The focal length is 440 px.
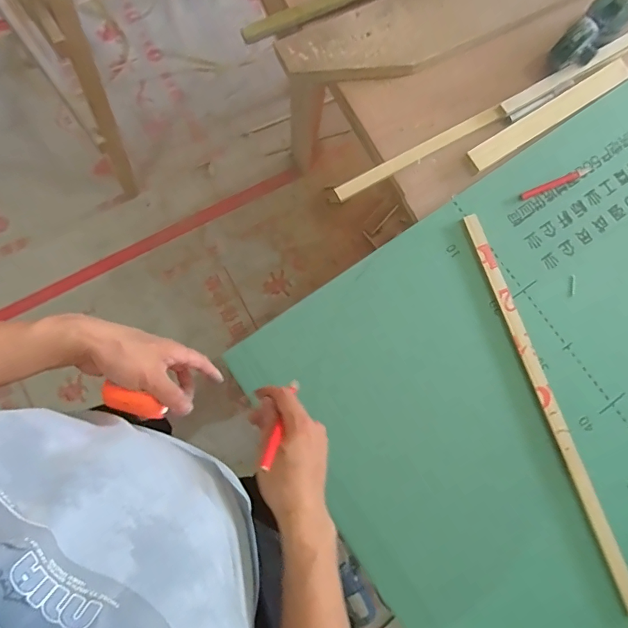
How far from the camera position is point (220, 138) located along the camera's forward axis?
1.49 m

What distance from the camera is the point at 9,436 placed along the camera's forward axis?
322 millimetres

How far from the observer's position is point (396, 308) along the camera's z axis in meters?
0.70

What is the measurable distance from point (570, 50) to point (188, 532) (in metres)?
0.80

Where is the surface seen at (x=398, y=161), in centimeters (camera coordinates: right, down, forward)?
(12.9, -23.2, 66.1)

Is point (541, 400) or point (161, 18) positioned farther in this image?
point (161, 18)

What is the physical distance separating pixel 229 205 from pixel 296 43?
32.16 inches

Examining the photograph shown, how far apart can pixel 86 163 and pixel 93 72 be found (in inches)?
21.18

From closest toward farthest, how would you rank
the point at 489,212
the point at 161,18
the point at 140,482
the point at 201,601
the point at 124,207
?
1. the point at 201,601
2. the point at 140,482
3. the point at 489,212
4. the point at 124,207
5. the point at 161,18

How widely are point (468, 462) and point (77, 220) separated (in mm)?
1340

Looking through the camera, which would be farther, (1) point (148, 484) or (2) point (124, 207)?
(2) point (124, 207)

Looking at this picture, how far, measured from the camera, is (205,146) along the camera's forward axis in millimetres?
1478

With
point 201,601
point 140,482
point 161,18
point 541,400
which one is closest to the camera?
point 201,601

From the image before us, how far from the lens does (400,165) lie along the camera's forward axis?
66.2 cm

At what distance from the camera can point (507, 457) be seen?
612 mm

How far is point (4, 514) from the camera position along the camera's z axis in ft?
0.82

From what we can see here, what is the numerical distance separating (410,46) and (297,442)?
2.058 ft

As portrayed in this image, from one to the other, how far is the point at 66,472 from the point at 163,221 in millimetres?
1214

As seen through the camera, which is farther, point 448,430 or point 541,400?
point 448,430

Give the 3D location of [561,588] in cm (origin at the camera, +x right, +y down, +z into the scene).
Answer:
(32.1, 35.5, 55.7)

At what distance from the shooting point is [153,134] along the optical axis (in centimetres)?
145.9

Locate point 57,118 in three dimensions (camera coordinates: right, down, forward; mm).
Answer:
(-822, -630, 1450)

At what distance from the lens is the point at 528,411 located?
1.990ft
